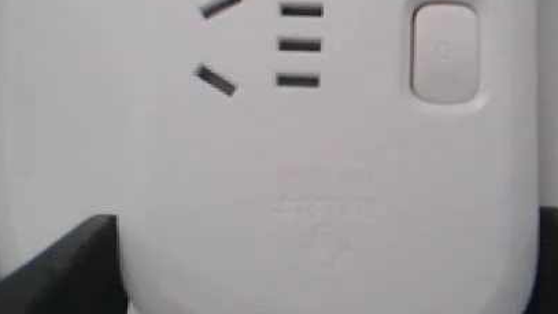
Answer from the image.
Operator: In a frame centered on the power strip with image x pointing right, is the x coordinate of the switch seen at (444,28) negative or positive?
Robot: positive
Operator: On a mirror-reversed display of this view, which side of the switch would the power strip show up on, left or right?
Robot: right
